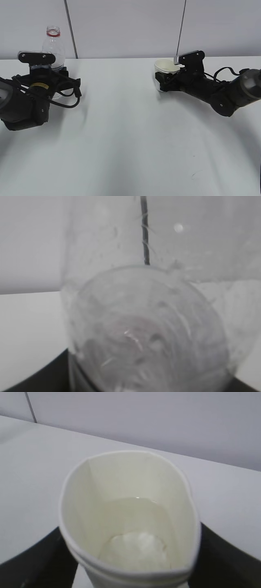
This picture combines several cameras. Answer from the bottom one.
Operator: how far away is the spot at pixel (14, 554) from the camera in this shot
Robot: 18 cm.
Operator: The spot at pixel (27, 557) and the spot at pixel (200, 488): distance?
Robot: Somewhere around 19 cm.
Operator: How far is the spot at pixel (14, 554) located from the spot at pixel (47, 502)?
Robot: I get 6 cm.
Operator: What's the camera depth reading for the spot at pixel (29, 433)?
Robot: That's 37 cm.
Operator: What distance is the spot at pixel (146, 428) from the camera at?
Robot: The spot at pixel (146, 428) sits about 29 cm away.
Operator: How far apart are the spot at pixel (146, 428) and the spot at pixel (29, 433) in real space, point to point?
Robot: ~22 cm
Operator: So which is further, the spot at pixel (200, 488) or the spot at pixel (65, 406)?
Robot: The spot at pixel (65, 406) is deeper.
Operator: I'd like the distance from the camera to the spot at pixel (47, 502).
Robot: 22 cm.
